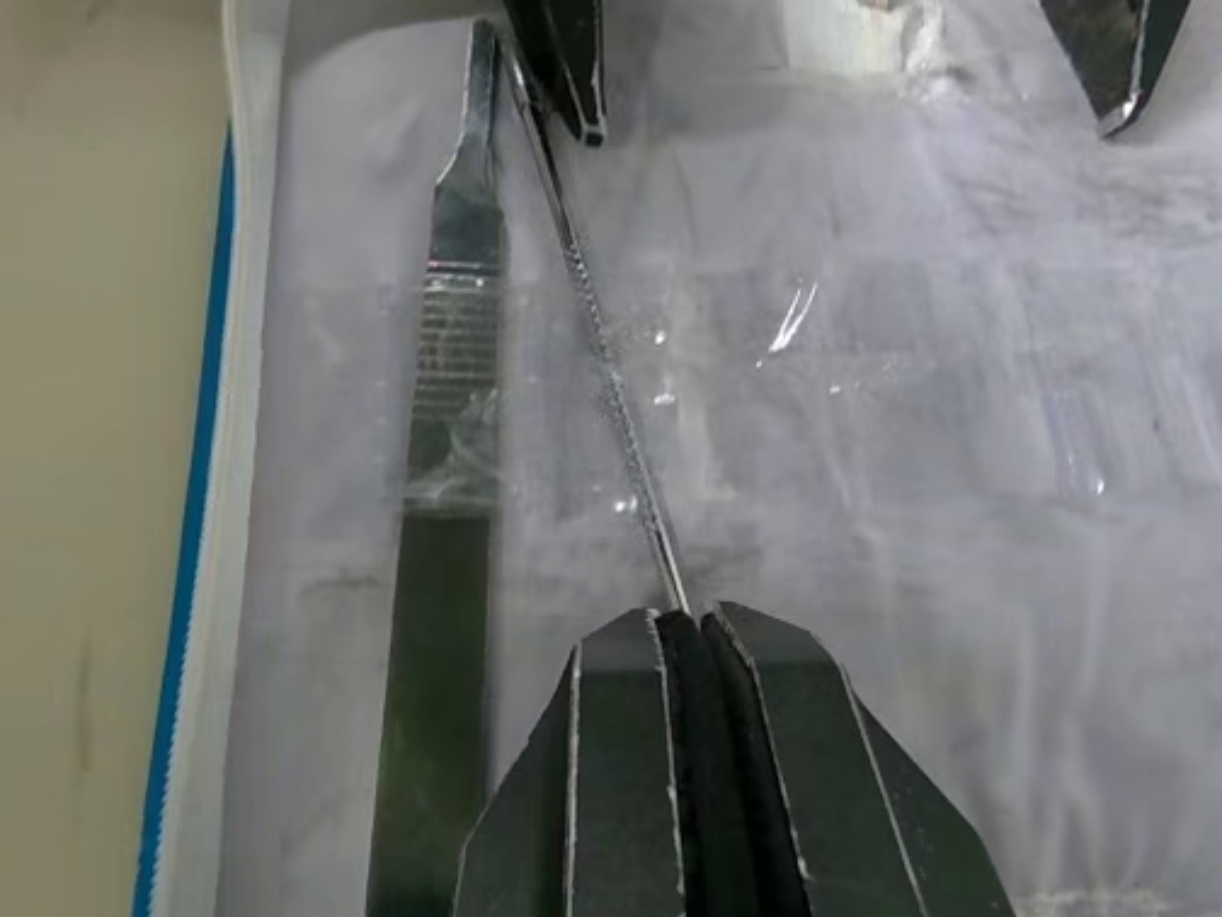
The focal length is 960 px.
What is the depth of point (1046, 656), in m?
0.101
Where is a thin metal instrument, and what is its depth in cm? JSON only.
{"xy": [430, 799], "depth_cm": 9.5}
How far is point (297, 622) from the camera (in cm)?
10.4
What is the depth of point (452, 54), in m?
0.131
